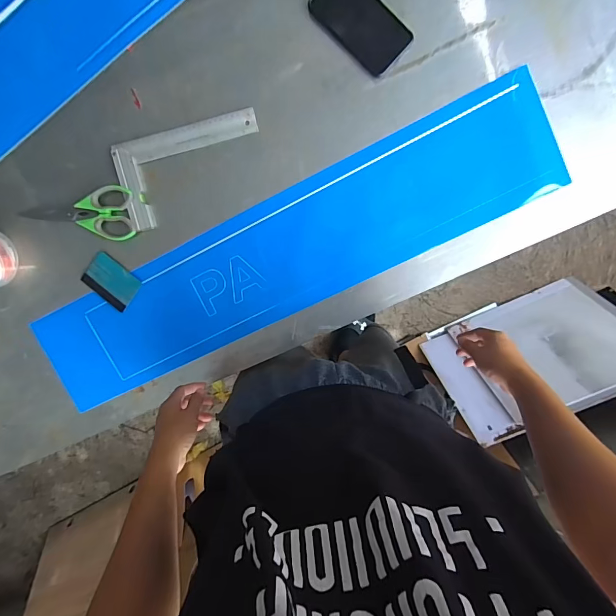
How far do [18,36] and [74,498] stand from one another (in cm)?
171.5

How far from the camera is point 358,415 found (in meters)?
0.377

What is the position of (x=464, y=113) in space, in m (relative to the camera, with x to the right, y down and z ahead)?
(0.247, -0.308, 0.601)

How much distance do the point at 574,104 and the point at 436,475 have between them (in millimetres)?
619

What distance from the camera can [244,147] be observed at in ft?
2.099

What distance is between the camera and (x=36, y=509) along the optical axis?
165.7 cm

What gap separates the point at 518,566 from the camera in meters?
0.216

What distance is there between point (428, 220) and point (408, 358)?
0.793 feet

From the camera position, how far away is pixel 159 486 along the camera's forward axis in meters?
0.478

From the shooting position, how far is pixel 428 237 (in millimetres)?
650

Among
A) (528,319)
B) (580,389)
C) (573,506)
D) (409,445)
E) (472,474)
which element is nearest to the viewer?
(472,474)

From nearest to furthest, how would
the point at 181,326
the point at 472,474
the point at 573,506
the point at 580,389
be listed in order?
the point at 472,474, the point at 573,506, the point at 181,326, the point at 580,389

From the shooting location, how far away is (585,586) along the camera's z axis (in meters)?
0.201

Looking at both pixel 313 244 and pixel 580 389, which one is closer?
pixel 313 244

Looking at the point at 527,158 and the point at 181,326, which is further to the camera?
the point at 181,326

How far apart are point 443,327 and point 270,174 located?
38.88 inches

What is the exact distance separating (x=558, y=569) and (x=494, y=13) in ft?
2.339

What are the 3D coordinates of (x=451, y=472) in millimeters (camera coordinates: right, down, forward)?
(112, 129, 297)

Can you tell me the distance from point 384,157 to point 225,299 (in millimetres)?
368

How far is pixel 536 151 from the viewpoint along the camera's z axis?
61.0cm

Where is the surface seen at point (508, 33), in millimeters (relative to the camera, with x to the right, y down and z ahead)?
(308, -421, 582)

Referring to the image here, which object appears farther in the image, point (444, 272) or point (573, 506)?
point (444, 272)

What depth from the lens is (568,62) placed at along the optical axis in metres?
0.582
